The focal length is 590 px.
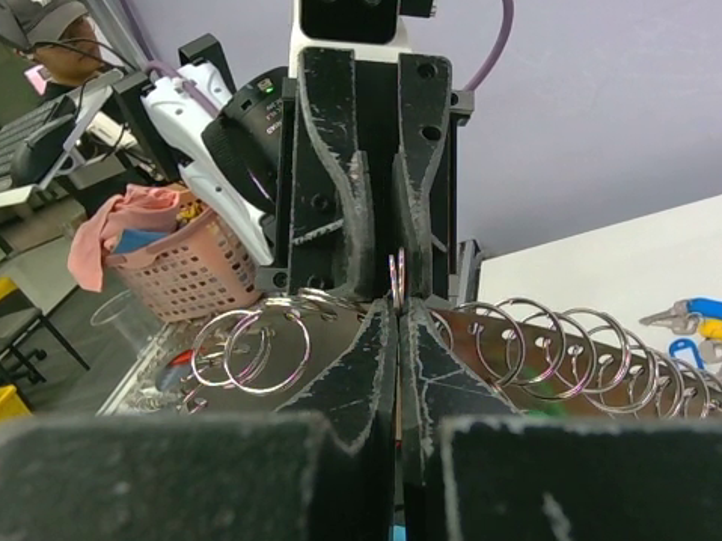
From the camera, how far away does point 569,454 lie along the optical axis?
0.033 m

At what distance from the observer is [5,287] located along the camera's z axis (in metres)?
3.990

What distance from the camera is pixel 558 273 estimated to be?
2.164 ft

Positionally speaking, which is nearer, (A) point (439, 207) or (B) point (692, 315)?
(A) point (439, 207)

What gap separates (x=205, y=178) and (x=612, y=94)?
0.464 m

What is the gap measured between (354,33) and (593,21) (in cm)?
48.1

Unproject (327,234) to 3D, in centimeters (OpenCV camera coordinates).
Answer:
(-1.1, -1.3, 20.4)

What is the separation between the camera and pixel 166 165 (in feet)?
1.724

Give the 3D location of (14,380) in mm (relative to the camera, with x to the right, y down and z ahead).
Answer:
(-1930, 611, 3461)

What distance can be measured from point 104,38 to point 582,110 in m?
0.594

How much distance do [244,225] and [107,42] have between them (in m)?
0.410

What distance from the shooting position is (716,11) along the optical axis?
0.576m

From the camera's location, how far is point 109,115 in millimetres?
756

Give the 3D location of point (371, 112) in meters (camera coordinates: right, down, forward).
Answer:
(0.004, -0.063, 0.230)

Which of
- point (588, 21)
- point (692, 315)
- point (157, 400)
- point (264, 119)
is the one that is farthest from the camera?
point (157, 400)

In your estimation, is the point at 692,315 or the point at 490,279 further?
the point at 490,279

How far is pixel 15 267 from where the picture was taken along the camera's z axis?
4890mm

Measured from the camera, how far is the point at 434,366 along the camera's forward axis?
0.098m

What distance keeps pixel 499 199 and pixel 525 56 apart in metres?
0.191

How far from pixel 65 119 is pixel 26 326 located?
9.617 ft

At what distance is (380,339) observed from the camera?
11.3 centimetres

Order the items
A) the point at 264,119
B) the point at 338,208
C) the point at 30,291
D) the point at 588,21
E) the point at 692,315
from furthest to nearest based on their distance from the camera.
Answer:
the point at 30,291 > the point at 588,21 > the point at 692,315 > the point at 264,119 > the point at 338,208

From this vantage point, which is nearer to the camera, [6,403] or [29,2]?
[29,2]
